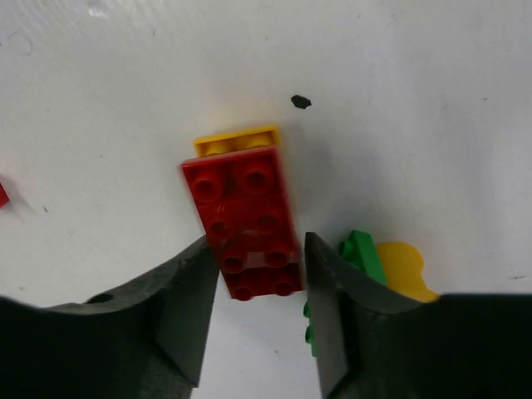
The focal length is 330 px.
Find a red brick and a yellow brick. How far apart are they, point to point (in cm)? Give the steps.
Red brick: pixel (245, 207), depth ~ 11.6 cm
Yellow brick: pixel (237, 140), depth ~ 12.9 cm
Gap in the image plane ~ 2.6 cm
Depth gap = 12.9 - 11.6 = 1.3 cm
Total distance = sqrt(gap in the image plane**2 + depth gap**2) = sqrt(2.6**2 + 1.3**2) = 2.9 cm
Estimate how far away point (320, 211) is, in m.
0.157
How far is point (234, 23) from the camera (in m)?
0.113
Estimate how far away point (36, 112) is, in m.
0.132
